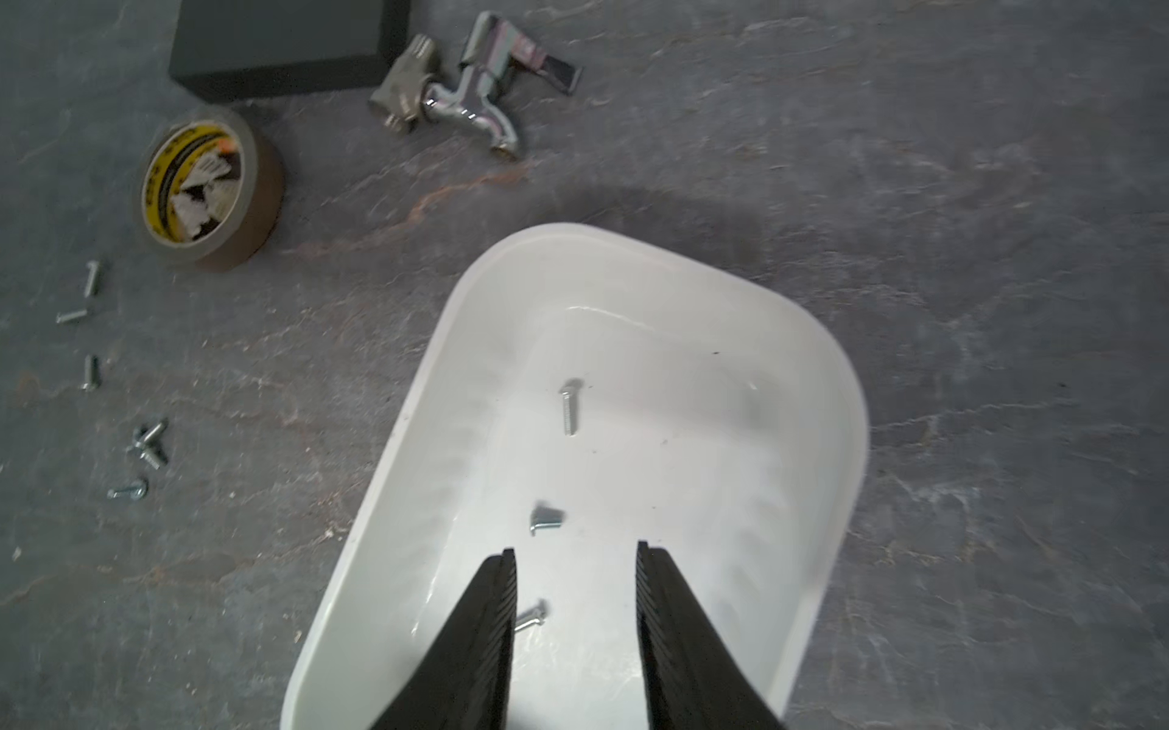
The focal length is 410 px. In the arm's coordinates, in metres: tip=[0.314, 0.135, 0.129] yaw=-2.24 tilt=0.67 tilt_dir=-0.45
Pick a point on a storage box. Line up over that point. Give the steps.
Storage box: pixel (847, 392)
Spot straight below the gripper: (617, 505)
Offset right in the picture ≈ 0.084 m
Offset up in the picture ≈ 0.047 m
Picture right, in the arm's axes = (cos(yaw), sin(yaw)) = (cos(-2.24), sin(-2.24)) = (-0.620, -0.784)
Picture up, in the arm's axes = (-sin(yaw), cos(yaw)) = (0.784, -0.620)
Move = offset right × picture right + offset up × picture up = 0.084 × (-0.620, -0.784) + 0.047 × (0.784, -0.620) = (-0.015, -0.095) m
Target = tip + move = (0.314, 0.135) + (-0.015, -0.095) = (0.299, 0.040) m
Length of the move = √((-0.015)² + (-0.095)²) = 0.096 m
Lined up before moving (within 0.02 m)? 0.096 ≥ 0.02, so no
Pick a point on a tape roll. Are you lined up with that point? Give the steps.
Tape roll: pixel (203, 190)
Spot straight below the gripper: (617, 505)
Offset right in the picture ≈ -0.278 m
Offset up in the picture ≈ 0.184 m
Picture right, in the arm's axes = (cos(yaw), sin(yaw)) = (cos(-2.24), sin(-2.24)) = (-0.620, -0.784)
Picture up, in the arm's axes = (-sin(yaw), cos(yaw)) = (0.784, -0.620)
Move = offset right × picture right + offset up × picture up = -0.278 × (-0.620, -0.784) + 0.184 × (0.784, -0.620) = (0.317, 0.104) m
Target = tip + move = (0.314, 0.135) + (0.317, 0.104) = (0.631, 0.239) m
Length of the move = √(0.317² + 0.104²) = 0.334 m
Lined up (within 0.02 m)? 0.334 ≥ 0.02, so no
